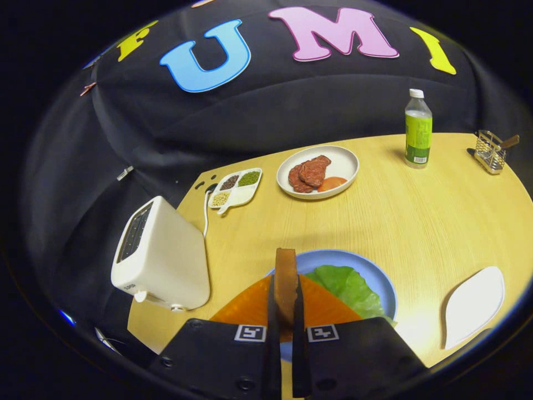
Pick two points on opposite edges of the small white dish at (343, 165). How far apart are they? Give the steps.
Physical span ≈ 20.7 cm
Edges: (276, 178), (359, 166)
Span in pixels = √((359 - 276)² + (178 - 166)²) = 84 px
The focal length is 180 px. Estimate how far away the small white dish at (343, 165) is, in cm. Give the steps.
Distance = focal length × physical span / span in pixels = 180 × 20.7 / 84 = 44.4 cm
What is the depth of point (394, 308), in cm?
16.0
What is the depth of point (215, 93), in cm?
46.5
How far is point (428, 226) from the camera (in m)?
0.247
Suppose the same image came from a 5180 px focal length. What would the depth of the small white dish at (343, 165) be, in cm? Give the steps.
Distance = focal length × physical span / span in pixels = 5180 × 20.7 / 84 = 1276.5 cm
